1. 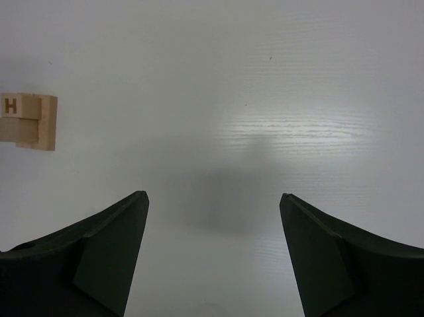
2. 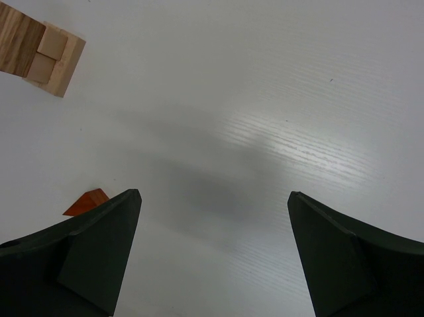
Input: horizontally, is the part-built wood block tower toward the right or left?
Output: Left.
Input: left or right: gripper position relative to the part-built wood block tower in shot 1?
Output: Right.
